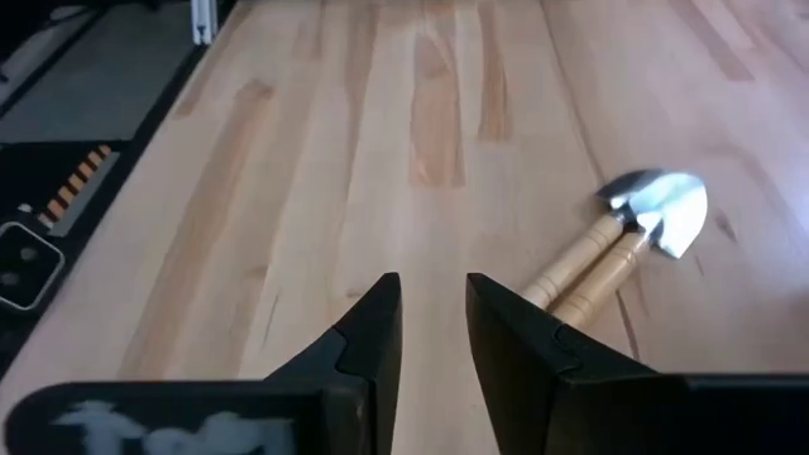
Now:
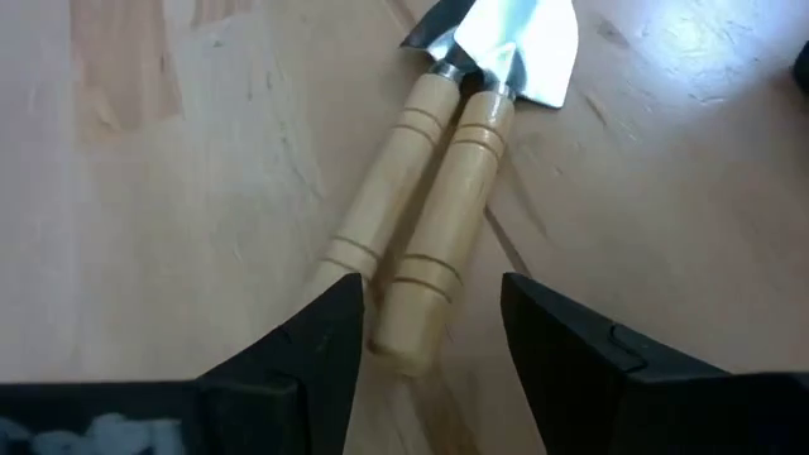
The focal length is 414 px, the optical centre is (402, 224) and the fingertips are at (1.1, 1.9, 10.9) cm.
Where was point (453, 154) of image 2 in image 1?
[609, 259]
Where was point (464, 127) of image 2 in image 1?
[619, 247]
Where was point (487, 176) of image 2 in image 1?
[623, 275]
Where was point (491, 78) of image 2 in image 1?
[642, 229]
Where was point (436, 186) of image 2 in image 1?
[596, 271]
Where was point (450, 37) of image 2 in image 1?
[625, 198]
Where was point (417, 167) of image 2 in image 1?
[589, 259]
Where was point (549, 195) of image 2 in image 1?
[656, 300]
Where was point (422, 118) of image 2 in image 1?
[600, 236]
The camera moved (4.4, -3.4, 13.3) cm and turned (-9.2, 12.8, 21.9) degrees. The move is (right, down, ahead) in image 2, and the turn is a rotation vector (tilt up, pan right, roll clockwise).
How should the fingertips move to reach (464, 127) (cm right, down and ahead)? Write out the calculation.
Match in image 1: (619, 247)
Lens distortion: small, but the shift is too small to rely on once the turn is undone
Estimated depth ≈ 13.9 cm
Right of the camera = (x − centre x) × depth ÷ focal length = (464 − 402) × 13.9 ÷ 414 = 2.1 cm
Down from the camera = (y − centre y) × depth ÷ focal length = (127 − 224) × 13.9 ÷ 414 = -3.3 cm
Offset = (right, down, depth) − fingertips = (2.1, -3.3, 13.9) − (1.1, 1.9, 10.9) = (1.0, -5.2, 3.0) cm
Between the fingers? no
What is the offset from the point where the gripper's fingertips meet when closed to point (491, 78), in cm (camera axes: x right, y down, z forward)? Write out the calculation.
Match in image 1: (642, 229)
Lens distortion: small, but the shift is too small to rely on once the turn is undone
Estimated depth ≈ 14.8 cm
Right of the camera = (x − centre x) × depth ÷ focal length = (491 − 402) × 14.8 ÷ 414 = 3.2 cm
Down from the camera = (y − centre y) × depth ÷ focal length = (78 − 224) × 14.8 ÷ 414 = -5.2 cm
Offset = (right, down, depth) − fingertips = (3.2, -5.2, 14.8) − (1.1, 1.9, 10.9) = (2.1, -7.1, 3.9) cm
Between the fingers? no
